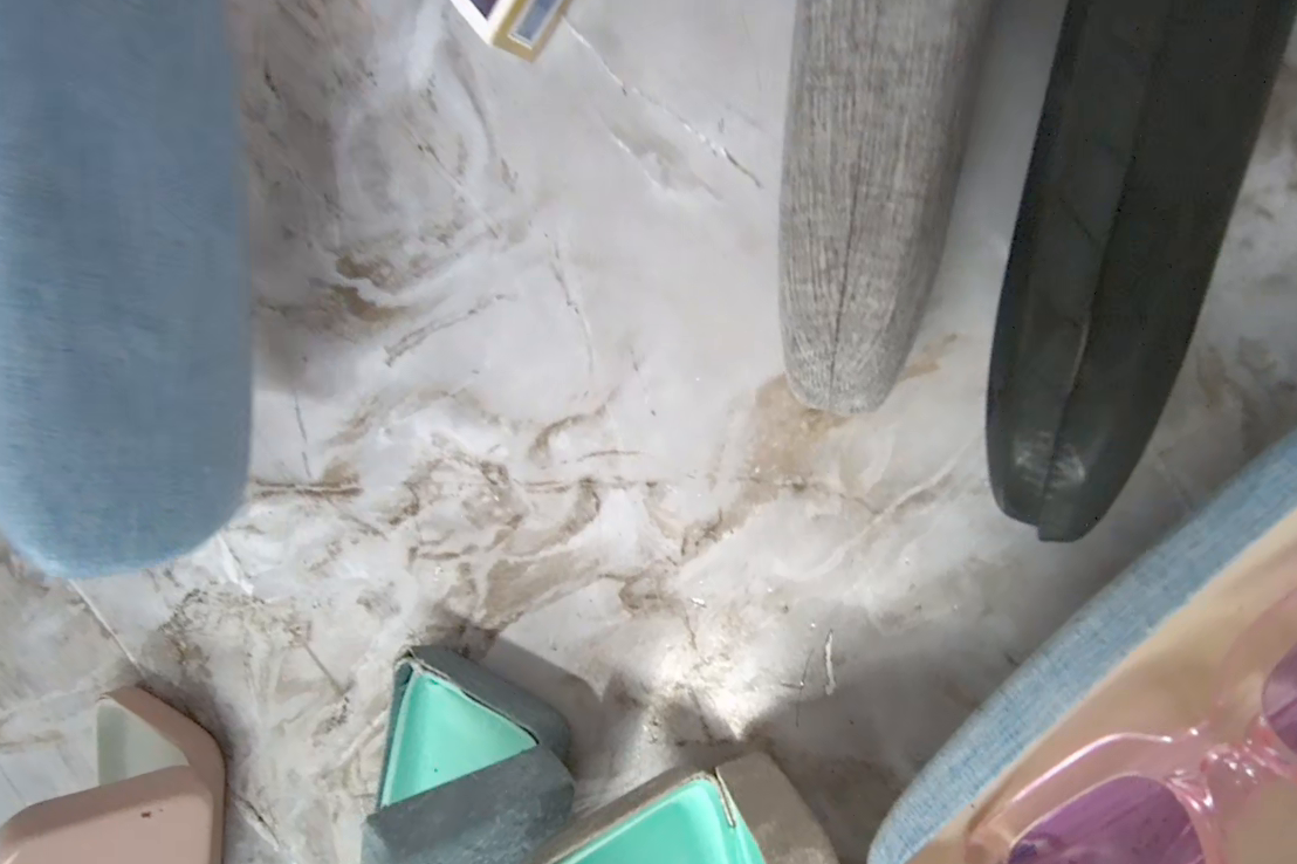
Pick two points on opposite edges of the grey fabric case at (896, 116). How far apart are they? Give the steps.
True span ~ 3.4 cm
Edge pixels: (786, 102), (970, 127)
Span in pixels = sqrt((970 - 786)**2 + (127 - 102)**2) = 186 px
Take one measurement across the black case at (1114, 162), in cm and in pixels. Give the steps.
True span ~ 3.5 cm
Edge pixels: (1034, 141), (1237, 195)
Span in pixels = sqrt((1237 - 1034)**2 + (195 - 141)**2) = 210 px
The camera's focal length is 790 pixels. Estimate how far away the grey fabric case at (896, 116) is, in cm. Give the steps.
Depth = focal length * true span / span in pixels = 790 * 3.4 / 186 = 14.4 cm
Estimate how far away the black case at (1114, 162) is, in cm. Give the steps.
Depth = focal length * true span / span in pixels = 790 * 3.5 / 210 = 13.2 cm
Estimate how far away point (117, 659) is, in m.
0.365
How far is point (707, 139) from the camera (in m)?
0.212
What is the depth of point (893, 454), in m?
0.214
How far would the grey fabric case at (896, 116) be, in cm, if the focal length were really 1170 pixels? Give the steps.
Depth = focal length * true span / span in pixels = 1170 * 3.4 / 186 = 21.4 cm
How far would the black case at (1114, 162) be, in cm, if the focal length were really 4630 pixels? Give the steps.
Depth = focal length * true span / span in pixels = 4630 * 3.5 / 210 = 77.2 cm
